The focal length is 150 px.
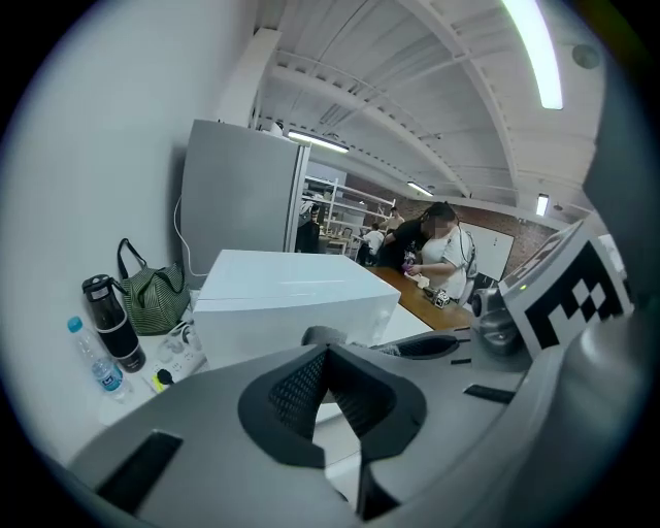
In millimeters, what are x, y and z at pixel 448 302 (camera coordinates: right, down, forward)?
(829, 308, 930)

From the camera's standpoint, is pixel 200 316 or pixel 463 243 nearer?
pixel 200 316

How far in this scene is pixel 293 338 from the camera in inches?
10.89

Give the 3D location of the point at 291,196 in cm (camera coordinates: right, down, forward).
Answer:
(-20.3, -32.4, 75.8)

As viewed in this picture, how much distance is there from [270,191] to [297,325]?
66.1cm

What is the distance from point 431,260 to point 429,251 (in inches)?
3.27

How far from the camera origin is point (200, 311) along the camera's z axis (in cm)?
18.9

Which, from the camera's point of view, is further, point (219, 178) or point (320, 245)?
point (320, 245)

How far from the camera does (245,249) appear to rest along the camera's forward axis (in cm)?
69.6

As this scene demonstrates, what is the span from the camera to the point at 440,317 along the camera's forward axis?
81.0cm

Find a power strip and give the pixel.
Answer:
(176, 351)

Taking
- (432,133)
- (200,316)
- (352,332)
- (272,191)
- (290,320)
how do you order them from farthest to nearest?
(432,133)
(272,191)
(352,332)
(290,320)
(200,316)

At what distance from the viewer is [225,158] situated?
0.54 m

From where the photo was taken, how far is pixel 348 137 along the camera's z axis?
8.607 ft

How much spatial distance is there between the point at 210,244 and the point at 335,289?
0.62 metres

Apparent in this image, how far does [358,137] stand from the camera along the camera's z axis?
2.55 metres

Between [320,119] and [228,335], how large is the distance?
3.26 metres

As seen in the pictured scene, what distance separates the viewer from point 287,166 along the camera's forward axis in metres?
0.70
